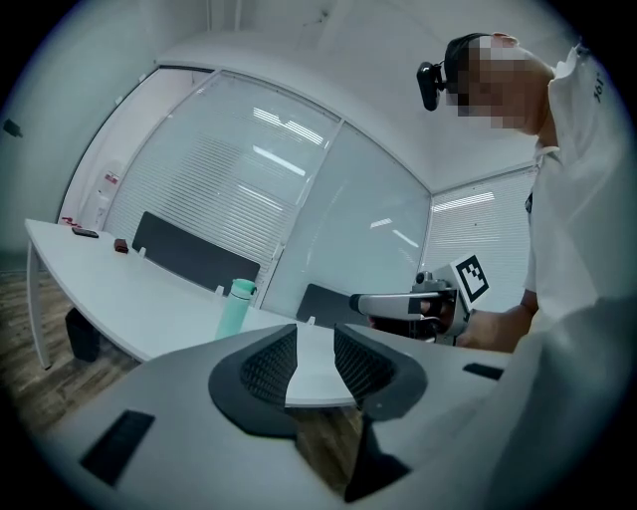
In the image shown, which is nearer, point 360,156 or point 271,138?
point 271,138

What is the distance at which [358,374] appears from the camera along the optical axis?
7.9 centimetres

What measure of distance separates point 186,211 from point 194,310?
0.60m

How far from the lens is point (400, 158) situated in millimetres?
1267

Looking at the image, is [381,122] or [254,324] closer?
[254,324]

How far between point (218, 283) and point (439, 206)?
82.41 inches

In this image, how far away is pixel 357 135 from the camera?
1130 millimetres

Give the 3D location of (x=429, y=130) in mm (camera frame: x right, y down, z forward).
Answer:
(1609, -1747, 1510)

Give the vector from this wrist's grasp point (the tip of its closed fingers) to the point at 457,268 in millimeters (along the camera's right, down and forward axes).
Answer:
(171, -32, 42)

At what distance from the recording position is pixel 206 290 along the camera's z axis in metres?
0.71

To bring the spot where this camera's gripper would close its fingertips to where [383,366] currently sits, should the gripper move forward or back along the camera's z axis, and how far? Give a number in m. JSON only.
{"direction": "back", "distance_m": 0.049}

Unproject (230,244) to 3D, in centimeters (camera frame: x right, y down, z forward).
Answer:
(-50.6, -4.4, 80.2)

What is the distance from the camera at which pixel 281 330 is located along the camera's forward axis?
0.316 feet

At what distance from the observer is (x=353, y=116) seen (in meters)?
1.11

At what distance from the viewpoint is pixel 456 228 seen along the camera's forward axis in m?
1.12

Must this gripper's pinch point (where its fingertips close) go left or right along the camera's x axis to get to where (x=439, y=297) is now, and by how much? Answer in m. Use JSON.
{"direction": "right", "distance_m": 0.147}

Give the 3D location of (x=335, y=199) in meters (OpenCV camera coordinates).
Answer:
(0.130, -0.375, 1.038)

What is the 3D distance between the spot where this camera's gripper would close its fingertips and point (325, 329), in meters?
0.95

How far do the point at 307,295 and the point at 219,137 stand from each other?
121.2 cm

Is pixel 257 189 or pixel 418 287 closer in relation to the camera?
pixel 418 287

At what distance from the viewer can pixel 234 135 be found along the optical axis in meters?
0.80

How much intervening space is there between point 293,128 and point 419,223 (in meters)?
1.45

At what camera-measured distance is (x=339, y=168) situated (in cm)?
105.8

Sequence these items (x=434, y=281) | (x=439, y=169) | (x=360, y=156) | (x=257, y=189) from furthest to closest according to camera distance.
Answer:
(x=439, y=169), (x=360, y=156), (x=257, y=189), (x=434, y=281)

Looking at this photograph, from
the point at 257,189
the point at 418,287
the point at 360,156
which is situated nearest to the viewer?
the point at 418,287

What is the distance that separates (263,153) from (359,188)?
75.2 cm

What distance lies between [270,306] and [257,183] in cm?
76.7
